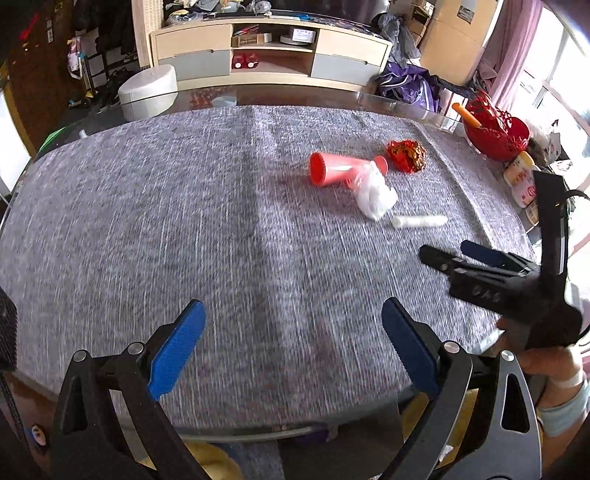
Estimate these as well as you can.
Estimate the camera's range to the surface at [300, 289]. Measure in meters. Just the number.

0.181

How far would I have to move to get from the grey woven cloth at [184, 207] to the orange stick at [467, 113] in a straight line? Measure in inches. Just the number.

23.0

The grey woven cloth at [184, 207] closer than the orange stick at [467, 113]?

Yes

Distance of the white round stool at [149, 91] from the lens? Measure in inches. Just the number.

28.6

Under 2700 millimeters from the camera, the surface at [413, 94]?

Yes

